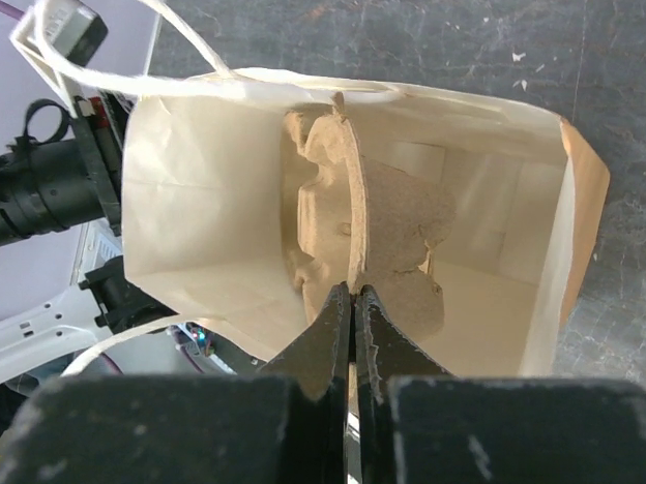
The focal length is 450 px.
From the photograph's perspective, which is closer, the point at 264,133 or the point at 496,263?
the point at 264,133

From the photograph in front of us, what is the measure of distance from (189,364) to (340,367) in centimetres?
64.1

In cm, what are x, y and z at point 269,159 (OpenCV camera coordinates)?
(-3.2, -5.0, 27.7)

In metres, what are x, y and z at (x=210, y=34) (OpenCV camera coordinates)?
(-0.145, -0.271, 0.595)

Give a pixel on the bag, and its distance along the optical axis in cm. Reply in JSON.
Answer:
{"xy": [181, 201], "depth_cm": 26.4}

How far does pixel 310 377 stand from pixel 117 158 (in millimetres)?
267

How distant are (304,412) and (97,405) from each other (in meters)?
0.017

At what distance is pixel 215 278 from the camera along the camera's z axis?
27.4 centimetres

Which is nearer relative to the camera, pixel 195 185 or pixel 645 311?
pixel 195 185

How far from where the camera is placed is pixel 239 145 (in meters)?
0.264

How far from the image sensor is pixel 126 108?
0.299 metres

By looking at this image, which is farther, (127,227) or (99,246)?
(99,246)

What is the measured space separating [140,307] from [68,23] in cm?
30.6

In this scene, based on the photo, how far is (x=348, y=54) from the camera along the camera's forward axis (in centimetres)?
47.5

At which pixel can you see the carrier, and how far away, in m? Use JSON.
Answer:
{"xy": [383, 216], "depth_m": 0.155}

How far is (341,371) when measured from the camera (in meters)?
0.080

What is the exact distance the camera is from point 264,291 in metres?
0.278

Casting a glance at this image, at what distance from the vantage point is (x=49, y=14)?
284 millimetres

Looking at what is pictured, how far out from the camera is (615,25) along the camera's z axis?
331 millimetres
